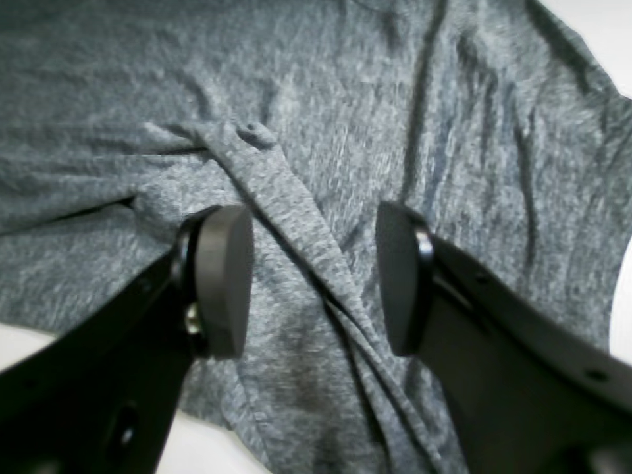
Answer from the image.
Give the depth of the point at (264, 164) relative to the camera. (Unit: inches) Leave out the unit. 8.6
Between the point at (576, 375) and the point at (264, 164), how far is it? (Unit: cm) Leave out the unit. 19.0
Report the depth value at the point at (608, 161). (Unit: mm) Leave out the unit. 166
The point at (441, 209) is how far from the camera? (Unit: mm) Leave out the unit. 181
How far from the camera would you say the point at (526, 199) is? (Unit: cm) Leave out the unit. 17.3
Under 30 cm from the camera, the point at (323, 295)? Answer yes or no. Yes
